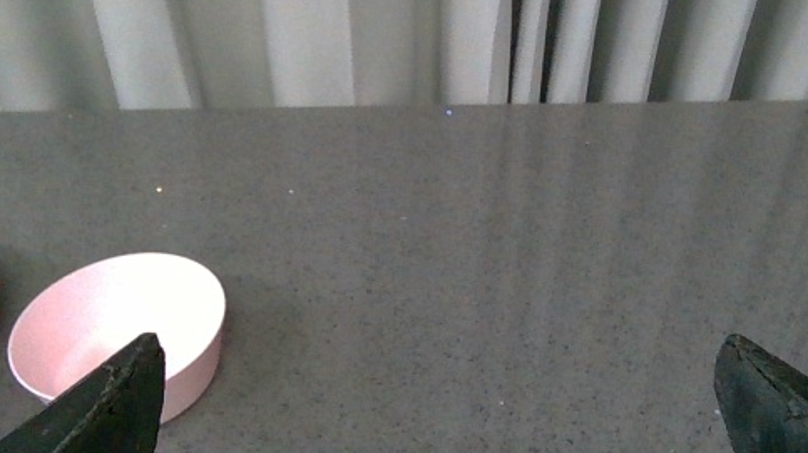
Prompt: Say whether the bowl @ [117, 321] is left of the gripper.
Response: yes

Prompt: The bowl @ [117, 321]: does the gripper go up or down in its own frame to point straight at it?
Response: down

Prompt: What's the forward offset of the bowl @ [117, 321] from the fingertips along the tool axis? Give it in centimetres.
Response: 26.4 cm

